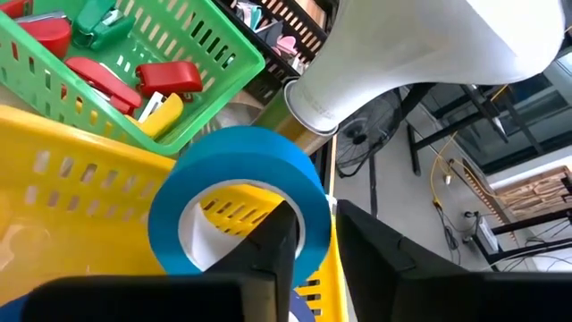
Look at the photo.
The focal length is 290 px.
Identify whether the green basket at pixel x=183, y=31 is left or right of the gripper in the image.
Going by the photo, left.
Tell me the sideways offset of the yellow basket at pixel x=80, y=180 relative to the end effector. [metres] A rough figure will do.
0.09 metres left.
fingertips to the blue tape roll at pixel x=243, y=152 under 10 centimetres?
Yes
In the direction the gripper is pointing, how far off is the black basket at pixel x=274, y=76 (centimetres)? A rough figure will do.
The black basket at pixel x=274, y=76: 15 centimetres.
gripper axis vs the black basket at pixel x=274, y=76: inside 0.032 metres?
No
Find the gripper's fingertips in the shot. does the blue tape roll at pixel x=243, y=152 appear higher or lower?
The blue tape roll at pixel x=243, y=152 is higher in the shot.
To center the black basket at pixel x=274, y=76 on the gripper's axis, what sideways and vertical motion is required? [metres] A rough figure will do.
It's 0.03 metres left and 0.04 metres up.
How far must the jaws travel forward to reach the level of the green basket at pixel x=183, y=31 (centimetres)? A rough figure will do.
12 centimetres in the pointing direction.
